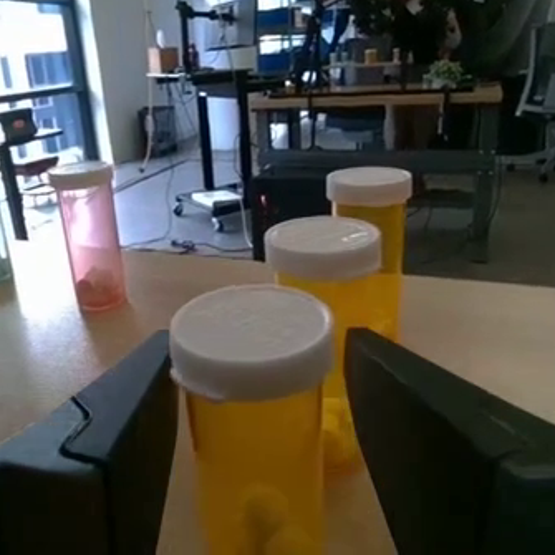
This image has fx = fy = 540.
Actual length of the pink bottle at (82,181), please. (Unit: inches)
about 2.5in
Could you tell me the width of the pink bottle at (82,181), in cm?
about 2.2cm
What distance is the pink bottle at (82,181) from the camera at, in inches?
about 8.5in
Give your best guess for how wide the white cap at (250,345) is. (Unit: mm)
about 25mm
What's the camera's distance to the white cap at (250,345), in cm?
about 7.9cm
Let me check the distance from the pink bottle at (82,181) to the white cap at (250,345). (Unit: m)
about 0.154m
